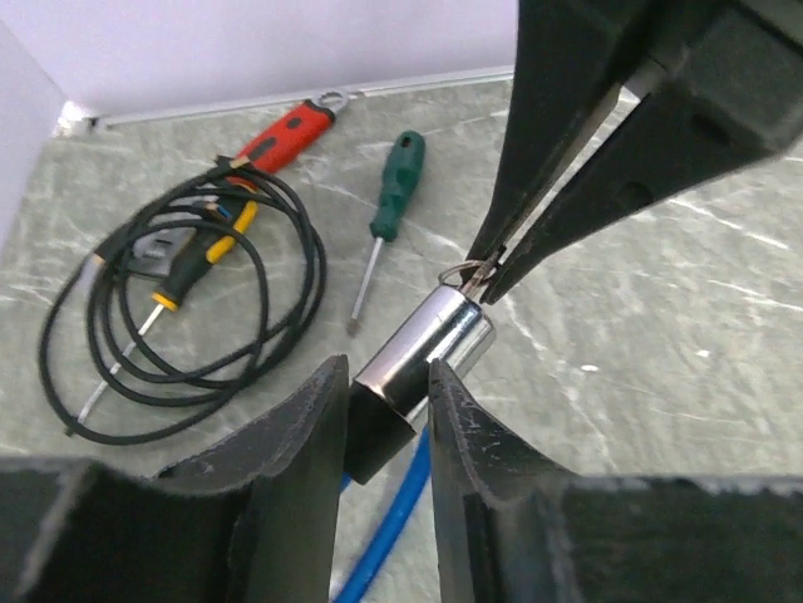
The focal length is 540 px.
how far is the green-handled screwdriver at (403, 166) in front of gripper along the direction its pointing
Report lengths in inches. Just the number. 9.4
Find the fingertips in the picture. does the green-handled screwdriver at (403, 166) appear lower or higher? higher
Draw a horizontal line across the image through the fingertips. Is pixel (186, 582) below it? yes
